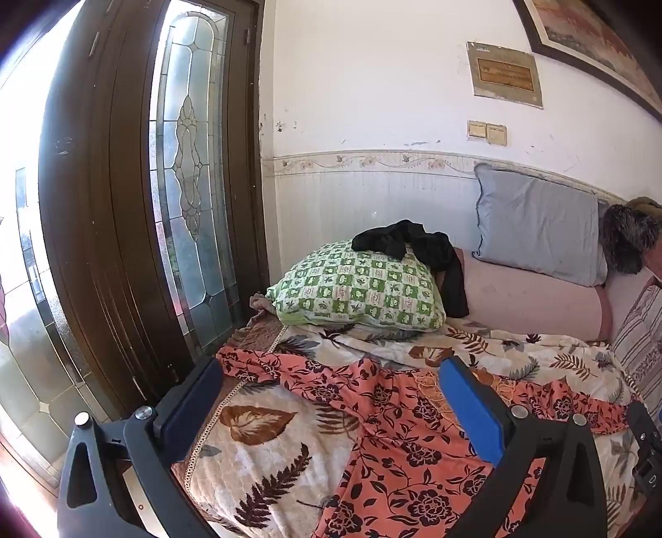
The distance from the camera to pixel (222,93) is 794 mm.
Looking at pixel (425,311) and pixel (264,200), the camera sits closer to pixel (425,311).
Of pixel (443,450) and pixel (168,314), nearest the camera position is pixel (443,450).
